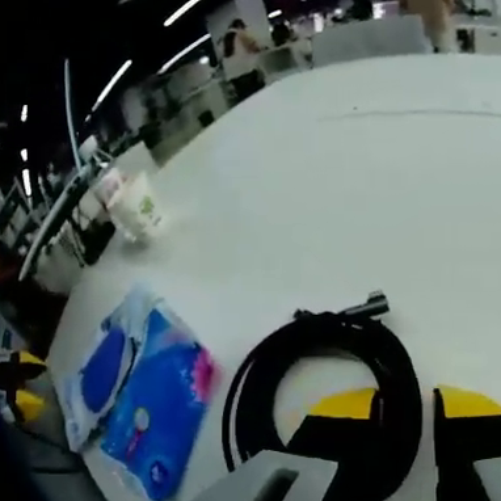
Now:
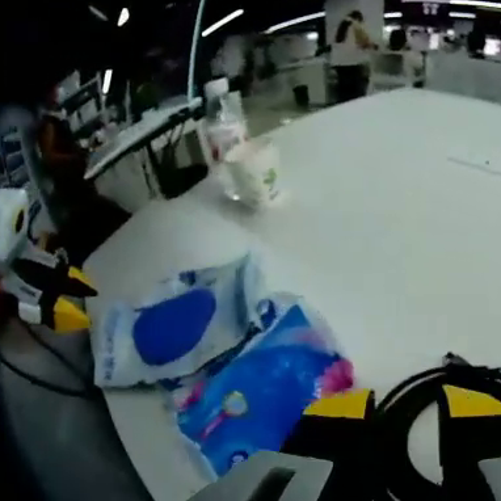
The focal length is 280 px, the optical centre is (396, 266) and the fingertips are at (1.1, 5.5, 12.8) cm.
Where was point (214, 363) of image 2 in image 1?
[120, 388]
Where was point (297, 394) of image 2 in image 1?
[180, 393]
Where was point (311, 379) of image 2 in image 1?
[187, 376]
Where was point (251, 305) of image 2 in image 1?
[138, 325]
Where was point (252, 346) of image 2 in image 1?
[137, 361]
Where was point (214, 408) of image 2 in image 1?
[128, 428]
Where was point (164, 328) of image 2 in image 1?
[97, 376]
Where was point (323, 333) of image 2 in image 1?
[183, 329]
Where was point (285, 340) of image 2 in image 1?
[159, 346]
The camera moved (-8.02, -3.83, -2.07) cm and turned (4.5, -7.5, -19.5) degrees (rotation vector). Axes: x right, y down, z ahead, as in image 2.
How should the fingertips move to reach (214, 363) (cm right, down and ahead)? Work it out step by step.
Same point in image 1: (120, 388)
Lens distortion: too large to triangulate
Depth by eye: about 15.8 cm
Right of the camera: about -12.9 cm
Down from the camera: about 6.9 cm
From the fingertips = (right, down, depth) - fingertips = (-12.9, 6.9, 15.8) - (1.1, 5.5, 12.8) = (-14.0, 1.4, 3.0) cm
Is that point where the fingertips would close? no
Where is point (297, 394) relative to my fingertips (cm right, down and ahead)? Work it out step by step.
Same point in image 1: (180, 393)
Lens distortion: too large to triangulate
Depth by eye: about 15.9 cm
Right of the camera: about -6.4 cm
Down from the camera: about 8.3 cm
From the fingertips = (right, down, depth) - fingertips = (-6.4, 8.3, 15.9) - (1.1, 5.5, 12.8) = (-7.5, 2.8, 3.1) cm
Is that point where the fingertips would close? no
